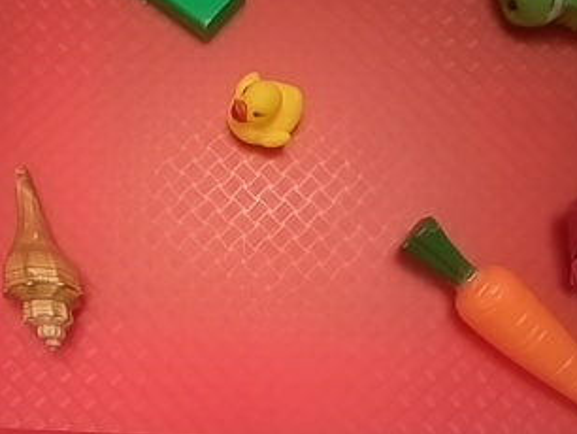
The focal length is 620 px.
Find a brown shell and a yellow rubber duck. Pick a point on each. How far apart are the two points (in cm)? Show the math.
Brown shell: pixel (40, 274), depth: about 27.4 cm
Yellow rubber duck: pixel (266, 108), depth: about 28.3 cm
Offset in the image plane: about 12.6 cm
Depth offset = 28.3 - 27.4 = 0.9 cm
Total distance = sqrt(offset in the image plane^2 + depth offset^2) = sqrt(12.6^2 + 0.9^2) = 12.6 cm
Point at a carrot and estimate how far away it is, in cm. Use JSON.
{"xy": [496, 302], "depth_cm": 25.9}
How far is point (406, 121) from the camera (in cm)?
29.5
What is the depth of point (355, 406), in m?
0.282
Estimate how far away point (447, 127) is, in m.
0.293
